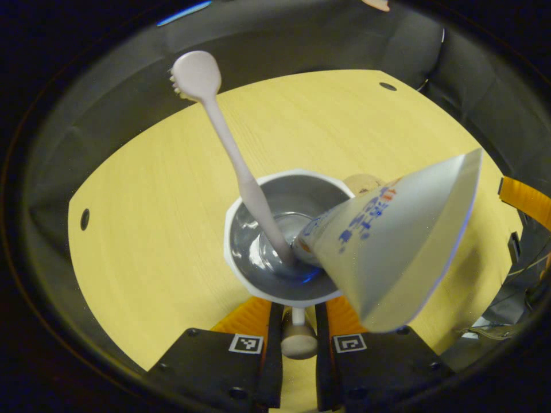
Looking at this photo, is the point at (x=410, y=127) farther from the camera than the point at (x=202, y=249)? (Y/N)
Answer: Y
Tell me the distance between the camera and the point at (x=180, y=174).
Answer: 274 mm
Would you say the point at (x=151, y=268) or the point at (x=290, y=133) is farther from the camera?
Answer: the point at (x=290, y=133)
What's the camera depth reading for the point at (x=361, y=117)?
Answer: 309 mm
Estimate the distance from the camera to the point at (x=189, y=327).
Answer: 181 mm
